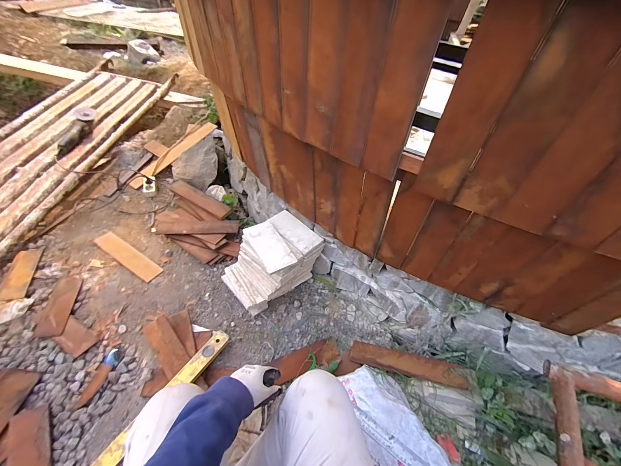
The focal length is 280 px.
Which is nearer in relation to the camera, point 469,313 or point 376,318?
point 469,313

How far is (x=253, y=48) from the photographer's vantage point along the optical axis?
0.655 metres

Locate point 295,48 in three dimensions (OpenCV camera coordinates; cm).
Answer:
(-3.1, -36.9, 57.2)

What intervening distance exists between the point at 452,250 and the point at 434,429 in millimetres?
541

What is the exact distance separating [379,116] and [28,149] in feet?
5.933

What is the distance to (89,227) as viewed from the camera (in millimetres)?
1302

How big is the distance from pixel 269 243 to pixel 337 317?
39.0 cm

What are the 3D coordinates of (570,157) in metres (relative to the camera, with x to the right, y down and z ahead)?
(0.384, -0.111, 0.421)

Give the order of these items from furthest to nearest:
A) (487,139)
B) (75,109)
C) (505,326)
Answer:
1. (75,109)
2. (505,326)
3. (487,139)

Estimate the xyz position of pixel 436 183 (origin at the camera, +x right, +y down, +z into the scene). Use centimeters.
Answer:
(24.3, -9.6, 55.0)

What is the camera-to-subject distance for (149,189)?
149.2cm

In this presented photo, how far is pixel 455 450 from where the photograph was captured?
79.6 centimetres

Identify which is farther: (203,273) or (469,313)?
(203,273)

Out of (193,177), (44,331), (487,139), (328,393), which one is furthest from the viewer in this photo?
(193,177)

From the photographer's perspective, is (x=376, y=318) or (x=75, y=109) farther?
(x=75, y=109)

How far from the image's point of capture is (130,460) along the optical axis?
0.439m

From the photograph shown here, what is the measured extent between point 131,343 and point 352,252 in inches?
32.18

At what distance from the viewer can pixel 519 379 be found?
0.966m

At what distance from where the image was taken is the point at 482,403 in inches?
33.43

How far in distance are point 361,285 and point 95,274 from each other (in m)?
1.053

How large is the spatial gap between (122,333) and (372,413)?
87.1cm

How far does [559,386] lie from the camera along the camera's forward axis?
67.2 centimetres

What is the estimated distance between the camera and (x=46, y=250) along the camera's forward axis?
1.205 metres
